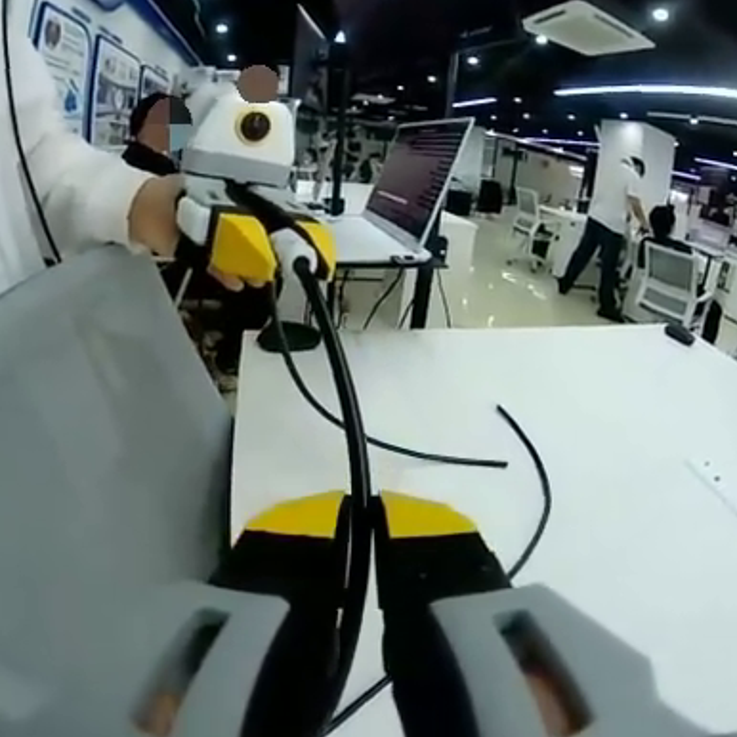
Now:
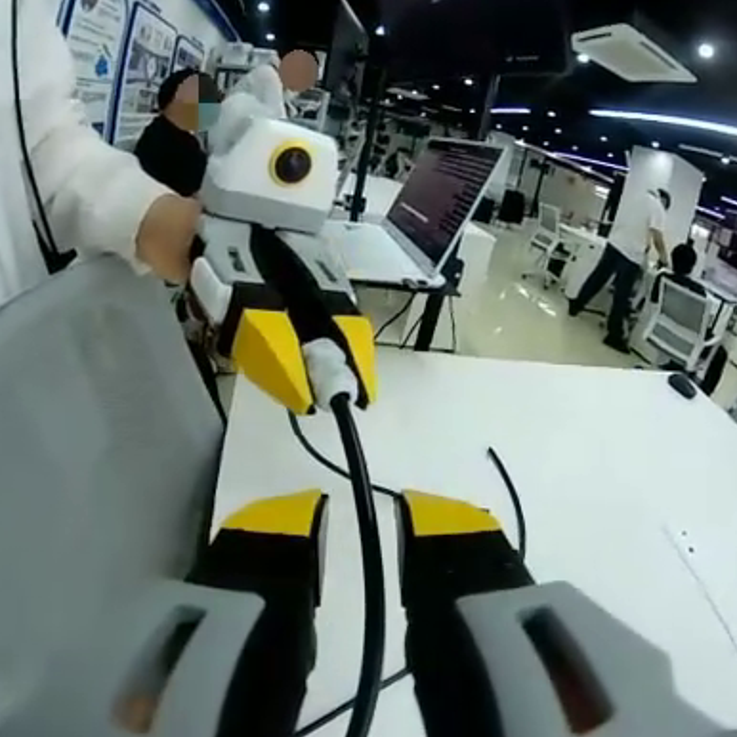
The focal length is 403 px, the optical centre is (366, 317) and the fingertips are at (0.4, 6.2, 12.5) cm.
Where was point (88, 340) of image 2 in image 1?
[91, 328]
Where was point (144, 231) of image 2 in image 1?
[134, 210]
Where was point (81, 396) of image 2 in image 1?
[87, 380]
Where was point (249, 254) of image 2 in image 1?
[224, 194]
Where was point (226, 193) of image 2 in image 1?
[200, 154]
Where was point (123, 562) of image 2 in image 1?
[139, 553]
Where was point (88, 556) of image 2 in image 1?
[102, 546]
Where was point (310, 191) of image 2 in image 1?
[272, 149]
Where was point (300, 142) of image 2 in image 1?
[260, 108]
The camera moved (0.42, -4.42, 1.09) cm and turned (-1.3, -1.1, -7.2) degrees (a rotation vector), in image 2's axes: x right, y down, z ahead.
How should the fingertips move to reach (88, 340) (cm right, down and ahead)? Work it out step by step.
In image 1: (91, 328)
Lens distortion: too large to triangulate
Depth by eye ≈ 26.4 cm
Right of the camera ≈ -21.9 cm
Down from the camera ≈ 1.9 cm
Offset = (right, down, depth) − fingertips = (-21.9, 1.9, 26.4) − (0.4, 6.2, 12.5) = (-22.3, -4.3, 13.9) cm
If I closed now, would that point be between the fingertips? no
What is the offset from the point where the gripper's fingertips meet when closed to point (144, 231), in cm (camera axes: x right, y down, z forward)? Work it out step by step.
In image 1: (134, 210)
Lens distortion: too large to triangulate
Depth by eye ≈ 26.4 cm
Right of the camera ≈ -16.6 cm
Down from the camera ≈ -6.4 cm
Offset = (right, down, depth) − fingertips = (-16.6, -6.4, 26.4) − (0.4, 6.2, 12.5) = (-17.0, -12.6, 13.9) cm
If I closed now, would that point be between the fingertips? no
